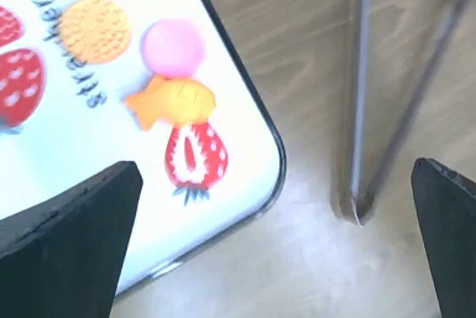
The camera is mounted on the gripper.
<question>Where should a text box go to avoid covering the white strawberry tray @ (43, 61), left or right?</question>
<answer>Right.</answer>
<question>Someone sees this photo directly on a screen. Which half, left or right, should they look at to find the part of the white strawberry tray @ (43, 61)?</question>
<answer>Left.</answer>
